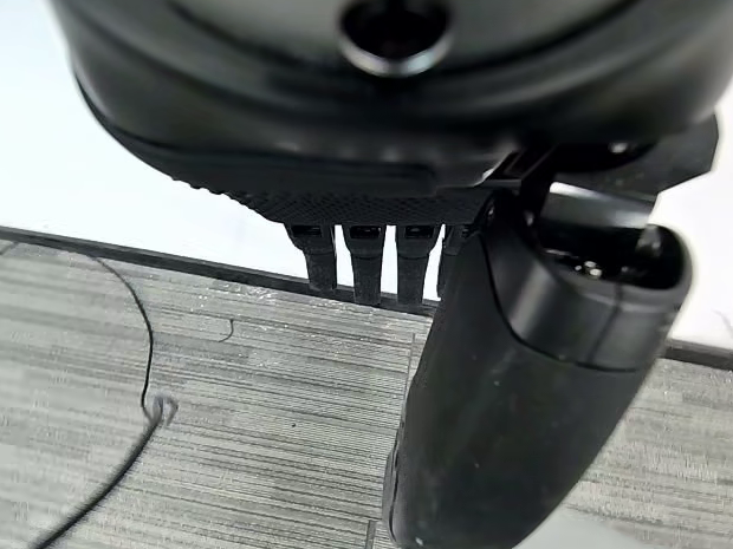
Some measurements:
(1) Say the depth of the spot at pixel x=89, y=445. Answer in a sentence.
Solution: The depth is 63.1 cm.
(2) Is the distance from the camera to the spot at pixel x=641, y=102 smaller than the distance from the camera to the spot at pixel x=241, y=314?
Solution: yep
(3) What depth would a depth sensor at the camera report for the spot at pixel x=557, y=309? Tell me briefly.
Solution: About 5.3 cm from the camera.
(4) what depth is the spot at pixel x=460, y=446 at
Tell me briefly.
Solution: Close to 7.1 cm.
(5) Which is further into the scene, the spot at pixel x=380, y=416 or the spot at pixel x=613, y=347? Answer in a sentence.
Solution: The spot at pixel x=380, y=416 is the farther one.
